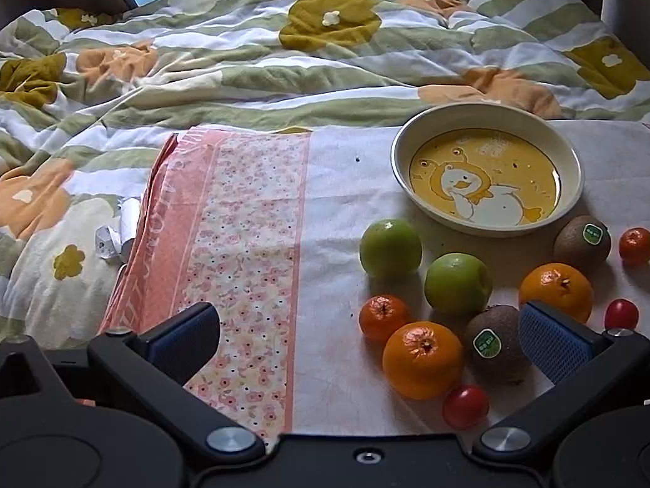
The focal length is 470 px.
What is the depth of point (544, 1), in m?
1.125
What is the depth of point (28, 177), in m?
0.793
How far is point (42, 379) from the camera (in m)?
0.067
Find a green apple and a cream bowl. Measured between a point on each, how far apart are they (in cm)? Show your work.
Green apple: at (457, 280), depth ≈ 34.5 cm
Cream bowl: at (439, 120), depth ≈ 52.4 cm
Difference across the image ≈ 15.3 cm
Depth difference = 52.4 − 34.5 = 17.9 cm
Straight-line distance = √(difference across the image² + depth difference²) = √(15.3² + 17.9²) = 23.5 cm
